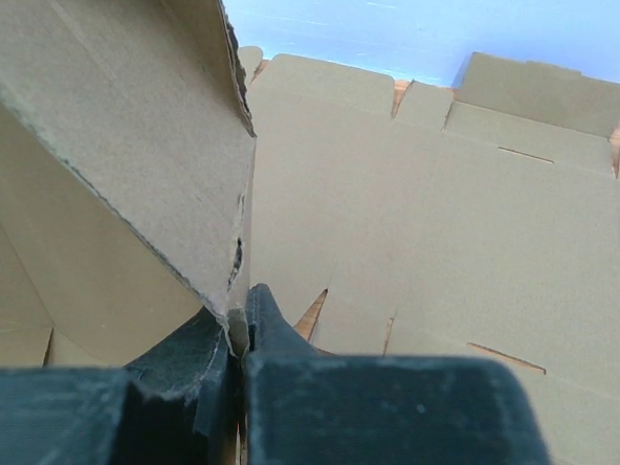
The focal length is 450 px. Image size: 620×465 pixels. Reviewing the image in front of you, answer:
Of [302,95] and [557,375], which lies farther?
[302,95]

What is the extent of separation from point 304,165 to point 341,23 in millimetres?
214

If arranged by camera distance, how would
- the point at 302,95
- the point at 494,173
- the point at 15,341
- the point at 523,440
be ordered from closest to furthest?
the point at 523,440 < the point at 15,341 < the point at 494,173 < the point at 302,95

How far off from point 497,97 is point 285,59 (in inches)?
10.47

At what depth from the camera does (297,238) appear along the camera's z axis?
1.380ft

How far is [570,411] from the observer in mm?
347

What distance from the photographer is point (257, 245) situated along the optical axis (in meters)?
0.41

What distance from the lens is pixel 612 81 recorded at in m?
0.56

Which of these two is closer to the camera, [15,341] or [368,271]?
[15,341]

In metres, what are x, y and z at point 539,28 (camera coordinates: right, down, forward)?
(0.258, -0.230, 0.534)

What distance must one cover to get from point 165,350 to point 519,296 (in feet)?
1.26

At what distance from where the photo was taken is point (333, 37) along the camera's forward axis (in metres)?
0.58

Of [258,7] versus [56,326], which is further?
[258,7]

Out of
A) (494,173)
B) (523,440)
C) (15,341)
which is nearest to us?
(523,440)

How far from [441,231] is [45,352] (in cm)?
35.7

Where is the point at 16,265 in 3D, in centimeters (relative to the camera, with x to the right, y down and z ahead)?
(-18.8, 2.1, 26.8)

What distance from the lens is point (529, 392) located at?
352 millimetres

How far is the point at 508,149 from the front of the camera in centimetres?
52.6

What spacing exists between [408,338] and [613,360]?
15.9cm

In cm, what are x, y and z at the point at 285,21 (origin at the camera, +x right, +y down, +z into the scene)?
(-3.3, -27.1, 57.6)

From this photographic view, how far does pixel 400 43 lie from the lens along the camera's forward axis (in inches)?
22.55

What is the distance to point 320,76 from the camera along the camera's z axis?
0.57 meters

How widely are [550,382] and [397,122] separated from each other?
0.31m
